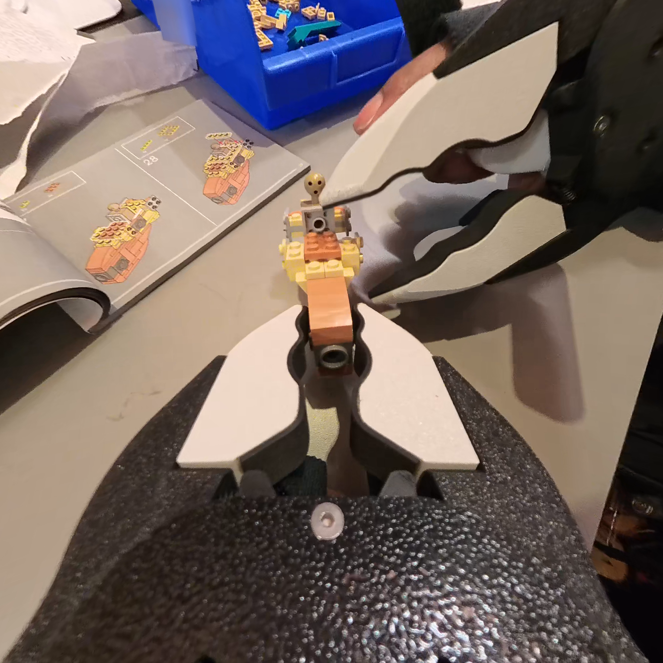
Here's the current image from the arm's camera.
distant one of the open instruction booklet near (143,215), the grey table near (179,358)	The open instruction booklet
nearer item, the blue bin near (305,71) vs point (203,104)	The blue bin near (305,71)
closer to viewer point (70,477) vs point (136,160)	Point (70,477)
sensor-to-point (145,348) distance	16.2 cm
Euclidean the open instruction booklet near (143,215)–the grey table near (179,358)	11.2 cm
distance from camera to point (194,275)	18.4 cm
estimated depth of point (556,304)	19.6 cm
